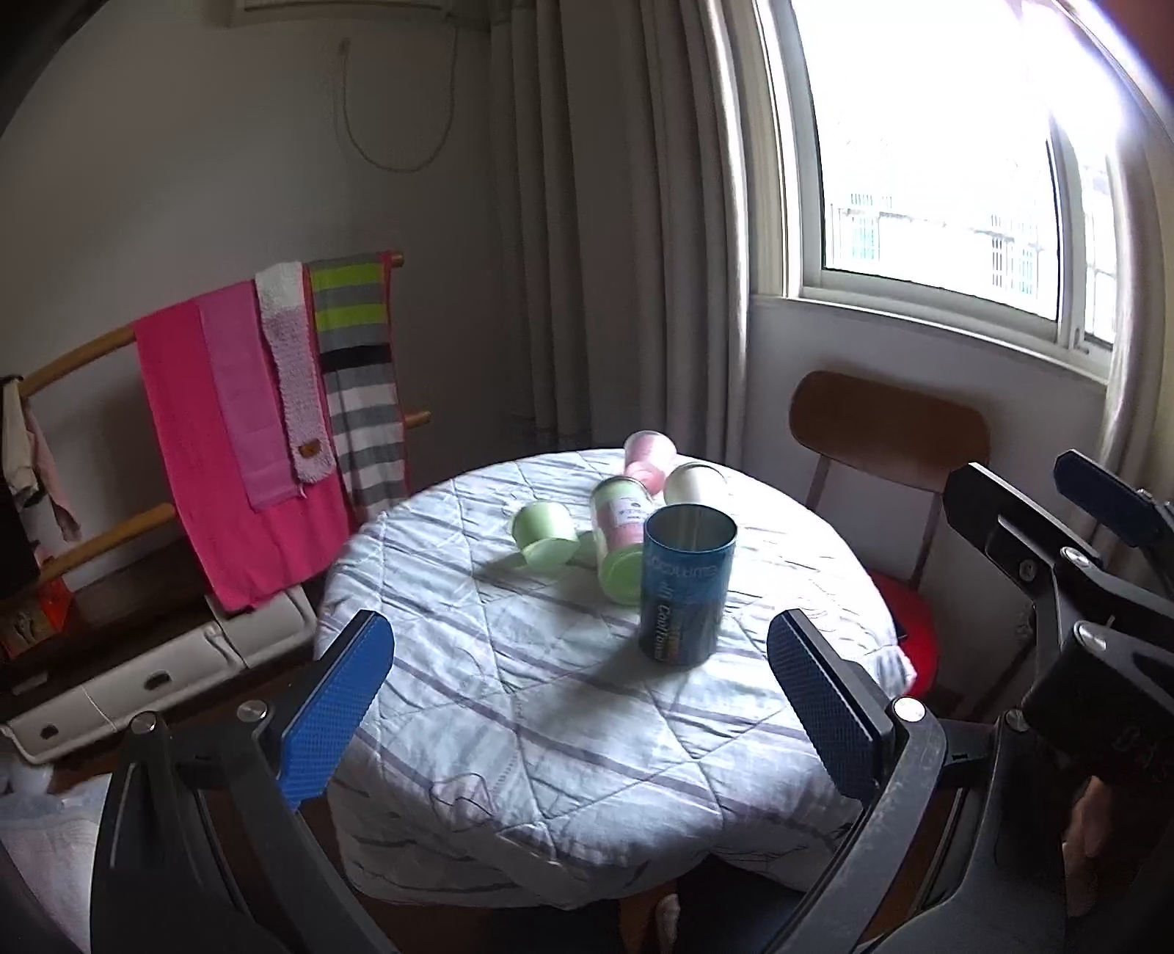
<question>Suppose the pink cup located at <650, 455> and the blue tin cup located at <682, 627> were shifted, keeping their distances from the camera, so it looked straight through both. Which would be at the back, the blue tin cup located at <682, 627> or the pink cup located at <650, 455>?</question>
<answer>The pink cup.</answer>
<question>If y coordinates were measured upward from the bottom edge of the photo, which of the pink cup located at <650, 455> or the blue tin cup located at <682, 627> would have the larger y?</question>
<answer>The pink cup.</answer>
